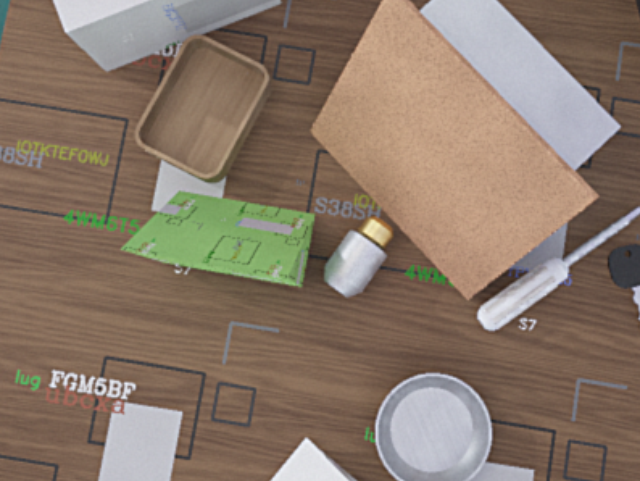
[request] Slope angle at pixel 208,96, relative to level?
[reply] 0°.
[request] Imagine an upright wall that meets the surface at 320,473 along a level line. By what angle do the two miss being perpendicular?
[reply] 31°.
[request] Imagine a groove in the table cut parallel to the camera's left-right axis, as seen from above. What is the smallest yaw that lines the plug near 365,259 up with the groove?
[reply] 54°.
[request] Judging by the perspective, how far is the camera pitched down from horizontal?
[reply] 83°.
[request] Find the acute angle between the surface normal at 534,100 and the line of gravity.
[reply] 0°.
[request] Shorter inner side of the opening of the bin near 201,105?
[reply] 4.9 centimetres.
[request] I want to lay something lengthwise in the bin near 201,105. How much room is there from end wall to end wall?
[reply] 6.8 centimetres.
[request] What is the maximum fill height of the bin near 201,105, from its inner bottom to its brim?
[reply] 1.5 centimetres.
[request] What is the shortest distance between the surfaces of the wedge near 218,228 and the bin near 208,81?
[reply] 0.7 centimetres.
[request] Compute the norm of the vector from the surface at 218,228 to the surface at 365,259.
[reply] 8.0 centimetres.
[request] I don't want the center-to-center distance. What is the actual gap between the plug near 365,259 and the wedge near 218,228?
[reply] 1.2 centimetres.
